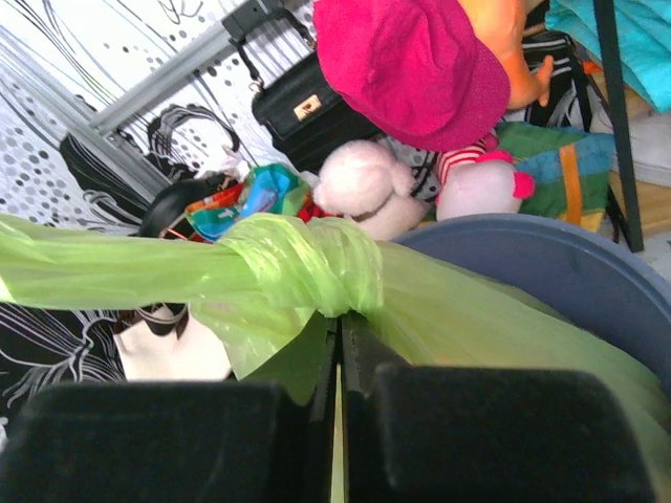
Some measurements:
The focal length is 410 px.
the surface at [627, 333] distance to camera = 0.231 m.
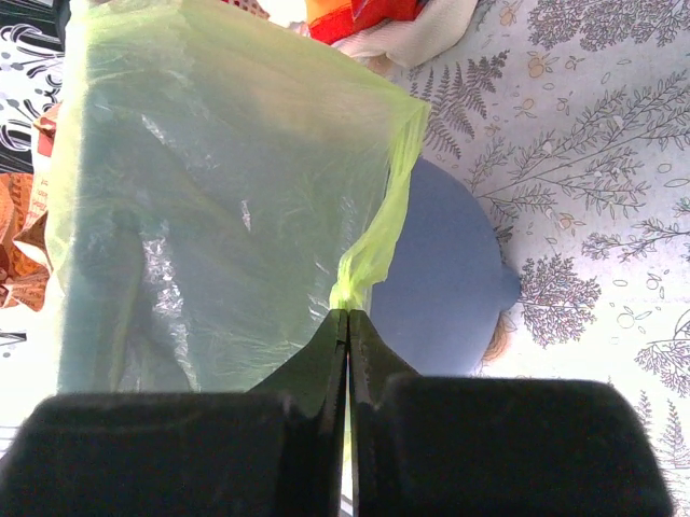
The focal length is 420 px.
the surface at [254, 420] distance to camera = 0.033 m.
